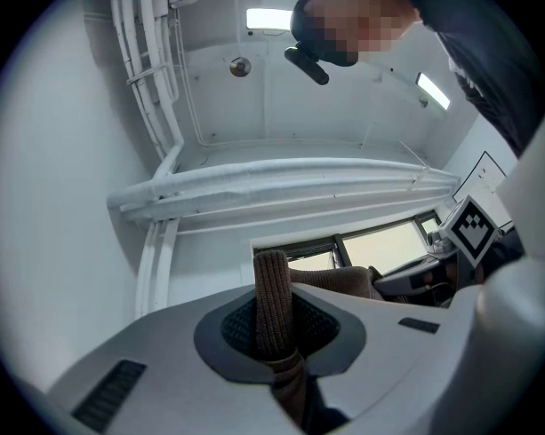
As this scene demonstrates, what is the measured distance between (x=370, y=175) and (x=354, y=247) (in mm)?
859

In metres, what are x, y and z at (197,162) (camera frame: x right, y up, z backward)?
(-0.965, 0.722, -1.547)

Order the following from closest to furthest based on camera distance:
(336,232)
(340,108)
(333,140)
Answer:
(336,232) → (340,108) → (333,140)

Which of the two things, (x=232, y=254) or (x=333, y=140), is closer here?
(x=232, y=254)

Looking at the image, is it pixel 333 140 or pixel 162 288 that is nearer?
pixel 162 288

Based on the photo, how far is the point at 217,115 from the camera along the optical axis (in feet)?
4.844

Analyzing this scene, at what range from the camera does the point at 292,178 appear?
103.8 cm

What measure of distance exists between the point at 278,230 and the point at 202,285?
0.786 m

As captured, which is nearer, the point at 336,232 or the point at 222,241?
the point at 222,241

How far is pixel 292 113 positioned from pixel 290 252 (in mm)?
1858

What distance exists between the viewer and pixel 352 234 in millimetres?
1486

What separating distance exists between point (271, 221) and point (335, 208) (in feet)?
2.281

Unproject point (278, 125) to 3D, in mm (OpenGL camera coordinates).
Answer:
(85, 1343, -1739)

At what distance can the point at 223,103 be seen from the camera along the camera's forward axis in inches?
53.75

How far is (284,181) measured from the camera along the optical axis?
1020mm

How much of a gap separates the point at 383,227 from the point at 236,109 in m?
2.558

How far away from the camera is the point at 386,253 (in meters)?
1.408

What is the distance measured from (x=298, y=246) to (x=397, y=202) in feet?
5.038

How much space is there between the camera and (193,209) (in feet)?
3.046

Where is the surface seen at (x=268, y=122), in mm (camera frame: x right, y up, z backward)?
(-55, 1348, -1685)

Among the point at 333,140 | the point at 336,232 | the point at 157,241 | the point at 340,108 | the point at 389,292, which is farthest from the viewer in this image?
the point at 333,140

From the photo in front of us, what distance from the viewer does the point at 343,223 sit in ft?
4.053

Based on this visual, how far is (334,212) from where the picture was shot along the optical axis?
1307 mm
